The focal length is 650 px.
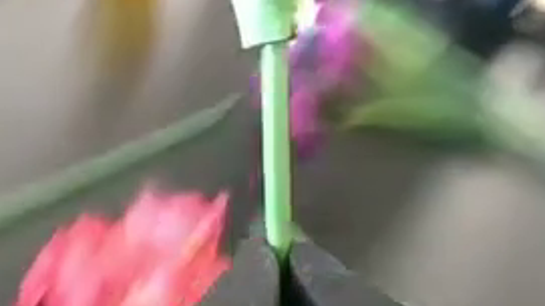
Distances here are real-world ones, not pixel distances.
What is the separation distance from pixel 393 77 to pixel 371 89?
19 millimetres

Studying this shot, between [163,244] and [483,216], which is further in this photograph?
[483,216]

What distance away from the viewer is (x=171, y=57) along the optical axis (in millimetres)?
495

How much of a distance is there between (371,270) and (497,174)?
6.02 inches

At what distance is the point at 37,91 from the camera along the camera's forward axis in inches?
16.80

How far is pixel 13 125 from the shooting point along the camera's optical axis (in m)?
0.40

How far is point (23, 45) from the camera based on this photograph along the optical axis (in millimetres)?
464

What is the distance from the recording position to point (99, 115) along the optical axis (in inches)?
16.60

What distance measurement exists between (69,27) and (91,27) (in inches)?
0.67

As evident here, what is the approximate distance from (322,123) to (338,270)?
0.38 metres

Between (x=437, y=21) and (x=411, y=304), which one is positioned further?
(x=437, y=21)

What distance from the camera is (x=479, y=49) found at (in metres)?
0.62

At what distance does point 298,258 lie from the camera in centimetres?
9.6

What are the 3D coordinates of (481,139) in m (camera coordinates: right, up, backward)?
(0.154, 0.010, -0.497)

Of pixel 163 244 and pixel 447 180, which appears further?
pixel 447 180

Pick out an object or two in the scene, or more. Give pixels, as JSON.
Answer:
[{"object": "thin green flower stem", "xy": [274, 89]}]

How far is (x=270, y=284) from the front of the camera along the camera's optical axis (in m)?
0.09

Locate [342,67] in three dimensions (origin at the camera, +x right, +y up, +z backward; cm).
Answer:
(4.4, 5.5, -42.4)
